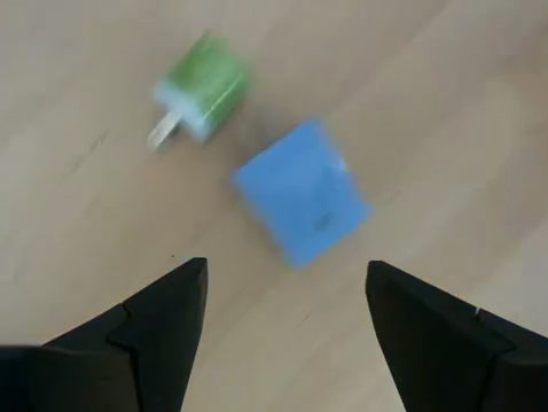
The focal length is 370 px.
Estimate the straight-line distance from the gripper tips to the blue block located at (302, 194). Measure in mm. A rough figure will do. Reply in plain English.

68 millimetres from the fingertips.

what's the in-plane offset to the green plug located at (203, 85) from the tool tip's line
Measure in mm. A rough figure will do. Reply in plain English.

30 millimetres left and 52 millimetres up to line up with the green plug located at (203, 85).

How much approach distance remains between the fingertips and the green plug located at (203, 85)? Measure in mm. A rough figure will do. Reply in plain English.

66 millimetres along the approach axis.

